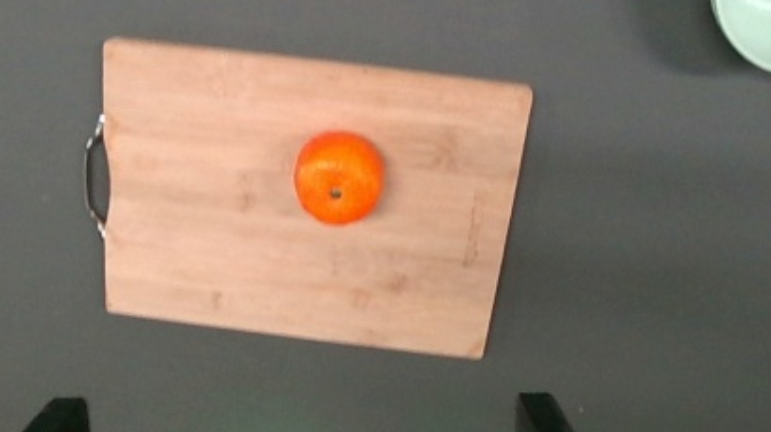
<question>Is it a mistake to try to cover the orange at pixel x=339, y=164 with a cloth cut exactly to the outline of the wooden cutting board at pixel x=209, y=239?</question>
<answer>no</answer>
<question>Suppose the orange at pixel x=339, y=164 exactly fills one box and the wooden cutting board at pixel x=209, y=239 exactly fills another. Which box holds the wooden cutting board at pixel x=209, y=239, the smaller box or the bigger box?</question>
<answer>the bigger box</answer>
